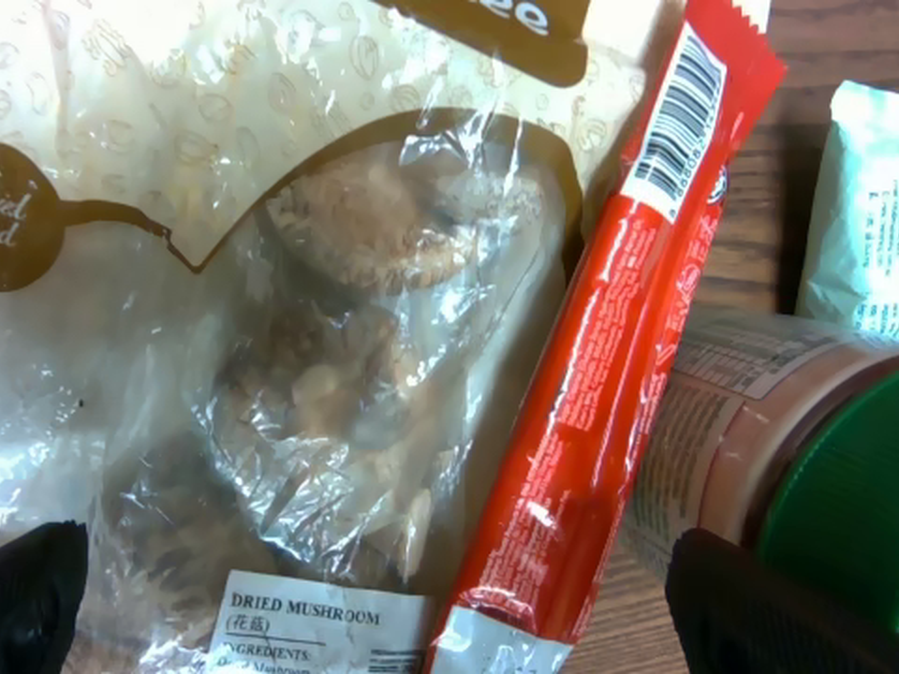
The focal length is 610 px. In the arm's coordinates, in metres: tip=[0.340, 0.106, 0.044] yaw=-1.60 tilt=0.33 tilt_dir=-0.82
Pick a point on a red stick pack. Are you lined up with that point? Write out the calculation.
Red stick pack: at (525, 592)
Spot straight below the gripper: (349, 486)
Error right in the image: about 0.032 m
Error up in the image: about -0.018 m
Image right, in the arm's axes = (cos(yaw), sin(yaw)) = (cos(-1.60), sin(-1.60)) = (-0.029, -1.000)
Image up, in the arm's axes = (-sin(yaw), cos(yaw)) = (1.000, -0.029)
Move = error right * image right + error up * image up = 0.032 * (-0.029, -1.000) + (-0.018) * (1.000, -0.029) = (-0.019, -0.031) m
Target = tip + move = (0.340, 0.106) + (-0.019, -0.031) = (0.321, 0.075) m
Length of the move = sqrt((-0.019)^2 + (-0.031)^2) = 0.036 m
Lined up (within 0.02 m)? 0.036 >= 0.02, so no
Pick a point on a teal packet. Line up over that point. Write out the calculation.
Teal packet: at (896, 251)
Spot straight below the gripper: (349, 486)
Error right in the image: about 0.128 m
Error up in the image: about 0.045 m
Image right, in the arm's axes = (cos(yaw), sin(yaw)) = (cos(-1.60), sin(-1.60)) = (-0.029, -1.000)
Image up, in the arm's axes = (-sin(yaw), cos(yaw)) = (1.000, -0.029)
Move = error right * image right + error up * image up = 0.128 * (-0.029, -1.000) + 0.045 * (1.000, -0.029) = (0.041, -0.129) m
Target = tip + move = (0.340, 0.106) + (0.041, -0.129) = (0.381, -0.023) m
Length of the move = sqrt(0.041^2 + (-0.129)^2) = 0.135 m
Lined up before the move (within 0.02 m)? 0.135 >= 0.02, so no
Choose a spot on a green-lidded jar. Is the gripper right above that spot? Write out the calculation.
Green-lidded jar: at (875, 521)
Spot straight below the gripper: (349, 486)
Error right in the image: about 0.062 m
Error up in the image: about 0.014 m (as if seen from straight overhead; perspective puts the point's pixel below the landing spot)
Image right, in the arm's axes = (cos(yaw), sin(yaw)) = (cos(-1.60), sin(-1.60)) = (-0.029, -1.000)
Image up, in the arm's axes = (-sin(yaw), cos(yaw)) = (1.000, -0.029)
Move = error right * image right + error up * image up = 0.062 * (-0.029, -1.000) + 0.014 * (1.000, -0.029) = (0.012, -0.062) m
Target = tip + move = (0.340, 0.106) + (0.012, -0.062) = (0.352, 0.044) m
Length of the move = sqrt(0.012^2 + (-0.062)^2) = 0.063 m
Lined up (within 0.02 m)? 0.063 >= 0.02, so no
